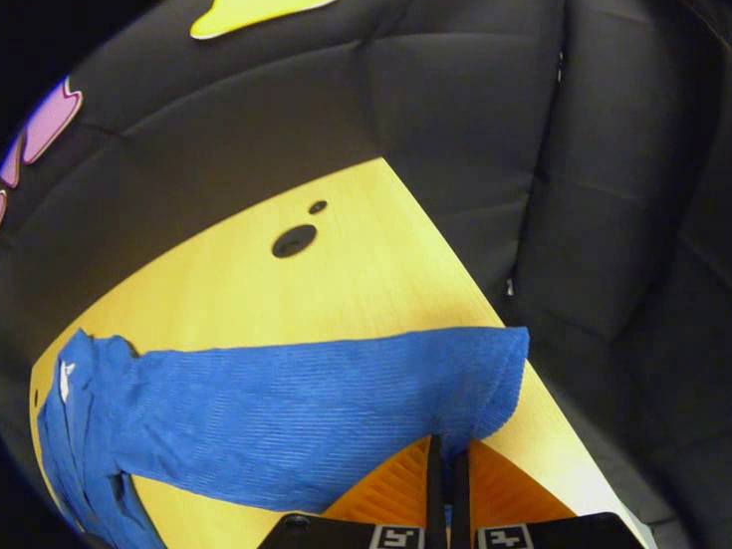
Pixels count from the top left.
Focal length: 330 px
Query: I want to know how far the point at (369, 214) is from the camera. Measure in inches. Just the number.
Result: 13.8
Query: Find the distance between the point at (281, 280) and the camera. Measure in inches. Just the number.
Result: 12.3
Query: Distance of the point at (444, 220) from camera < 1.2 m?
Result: yes
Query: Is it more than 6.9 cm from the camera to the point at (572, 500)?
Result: yes
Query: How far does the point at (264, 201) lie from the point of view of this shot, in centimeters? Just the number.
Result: 46.1
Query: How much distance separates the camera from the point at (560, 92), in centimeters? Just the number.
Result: 36.9
